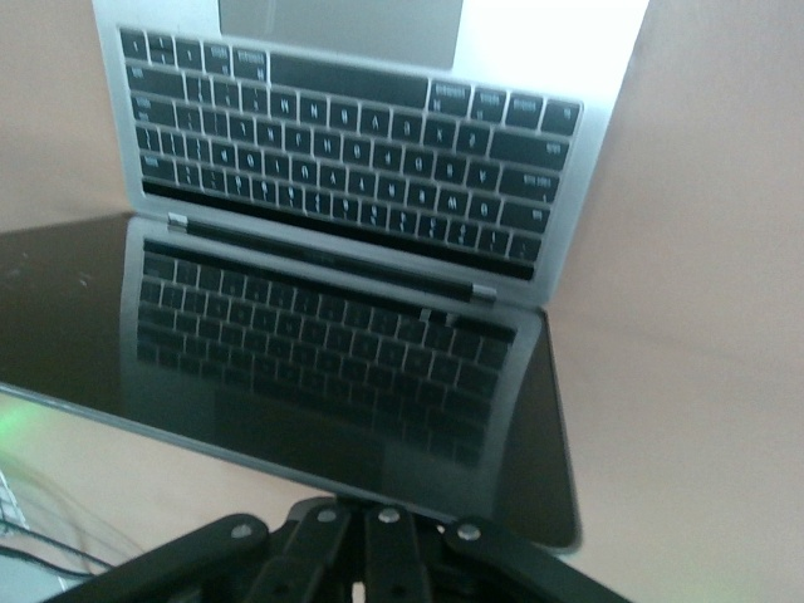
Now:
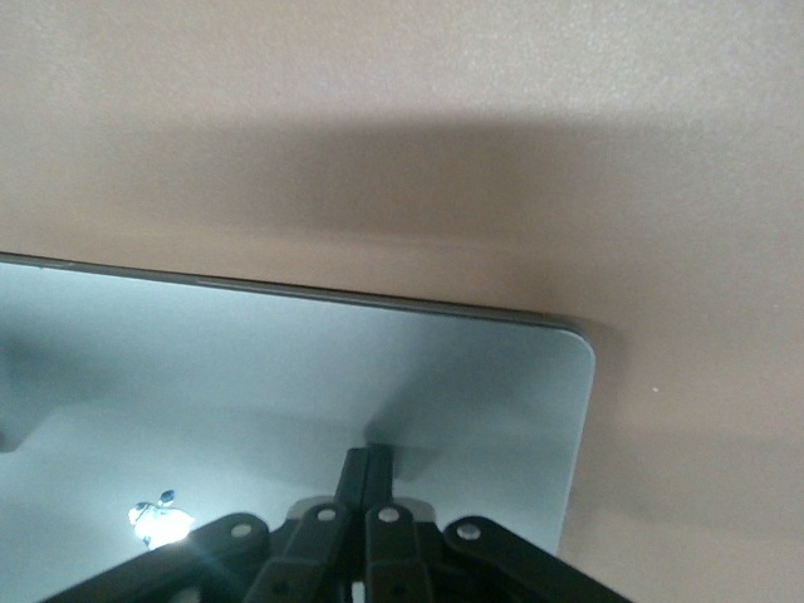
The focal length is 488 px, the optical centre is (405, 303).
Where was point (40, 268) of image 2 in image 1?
out of view
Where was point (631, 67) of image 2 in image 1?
out of view
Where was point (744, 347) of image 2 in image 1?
out of view
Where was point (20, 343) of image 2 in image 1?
out of view
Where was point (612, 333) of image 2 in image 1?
out of view
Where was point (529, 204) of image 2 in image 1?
out of view
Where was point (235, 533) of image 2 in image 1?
on the gripper
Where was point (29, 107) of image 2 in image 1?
out of view
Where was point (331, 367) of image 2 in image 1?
out of view
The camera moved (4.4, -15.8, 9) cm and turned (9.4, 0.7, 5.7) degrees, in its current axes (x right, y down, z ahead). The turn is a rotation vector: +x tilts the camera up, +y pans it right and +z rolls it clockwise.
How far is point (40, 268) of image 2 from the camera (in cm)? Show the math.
Same point in image 1: out of view, so can't triangulate
Estimated depth ≈ 16.7 cm
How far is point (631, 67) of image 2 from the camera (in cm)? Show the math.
Same point in image 1: out of view, so can't triangulate
Estimated depth ≈ 11.9 cm
